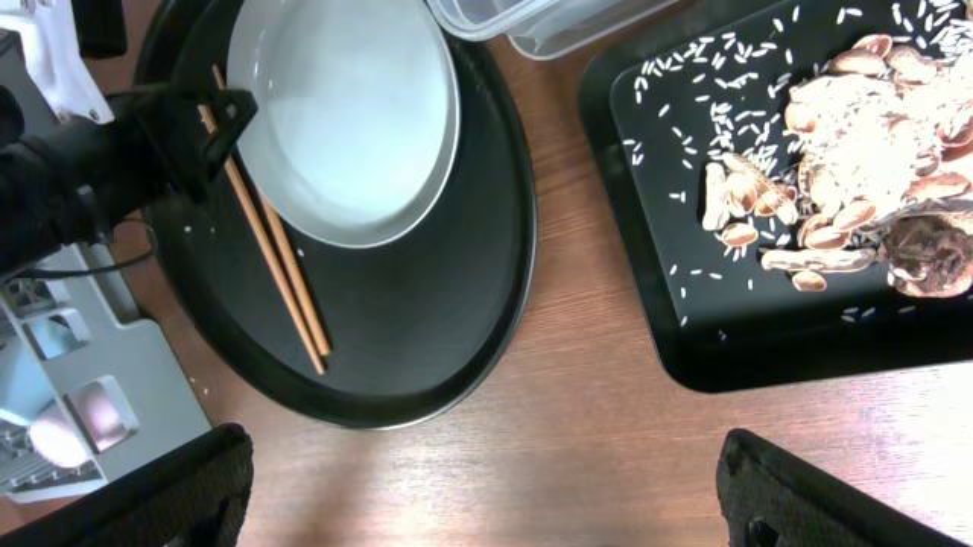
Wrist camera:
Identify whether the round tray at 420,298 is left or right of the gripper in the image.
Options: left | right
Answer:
left
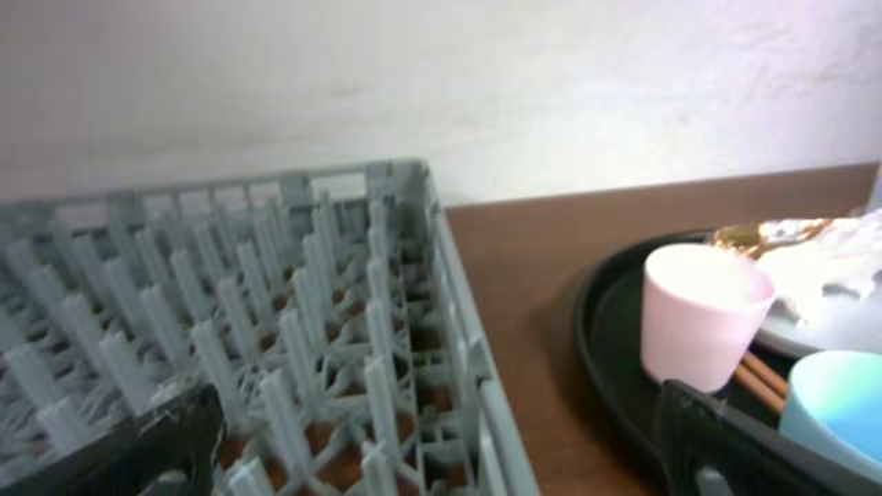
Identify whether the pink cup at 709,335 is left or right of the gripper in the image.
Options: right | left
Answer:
right
